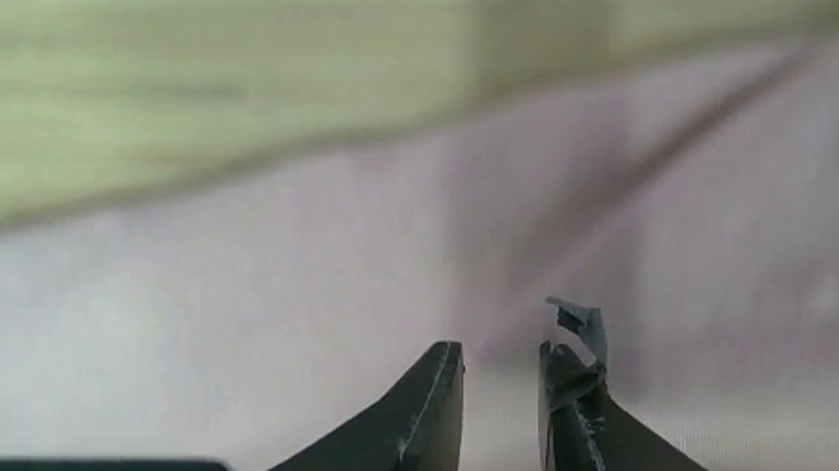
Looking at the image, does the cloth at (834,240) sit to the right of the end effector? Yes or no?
Yes
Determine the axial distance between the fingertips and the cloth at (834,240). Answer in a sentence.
Depth-wise, along the approach, the cloth at (834,240) lies in front of the fingers by 0.018 m.
